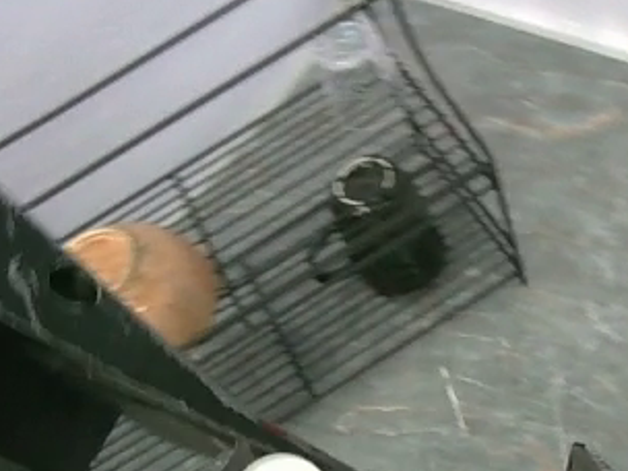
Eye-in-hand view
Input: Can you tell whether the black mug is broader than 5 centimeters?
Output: yes
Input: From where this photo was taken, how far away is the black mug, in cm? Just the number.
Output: 65.8
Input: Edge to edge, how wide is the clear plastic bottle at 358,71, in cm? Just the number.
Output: 5.6
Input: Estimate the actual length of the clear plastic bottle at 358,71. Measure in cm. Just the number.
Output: 9.0
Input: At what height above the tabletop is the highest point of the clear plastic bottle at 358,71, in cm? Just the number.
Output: 20.9
